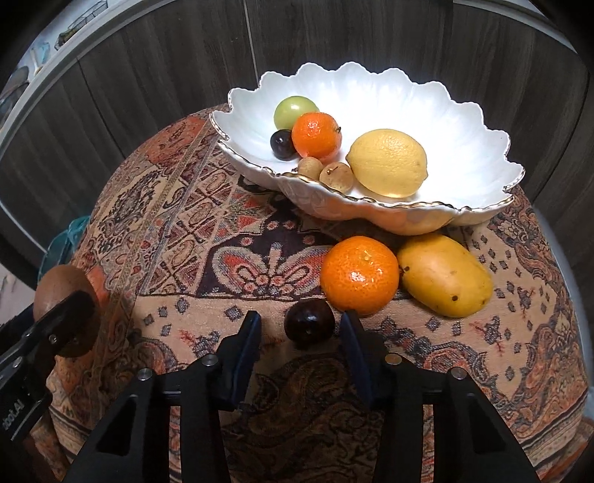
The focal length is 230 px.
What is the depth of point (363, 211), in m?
0.115
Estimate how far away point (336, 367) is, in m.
0.119
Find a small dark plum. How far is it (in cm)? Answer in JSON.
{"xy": [281, 143], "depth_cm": 19.0}
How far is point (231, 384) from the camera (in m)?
0.067
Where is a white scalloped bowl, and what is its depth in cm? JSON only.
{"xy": [471, 178], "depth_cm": 16.2}
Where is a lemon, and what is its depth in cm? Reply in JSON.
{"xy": [386, 160], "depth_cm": 13.9}
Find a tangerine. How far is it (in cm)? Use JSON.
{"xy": [359, 274], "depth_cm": 11.5}
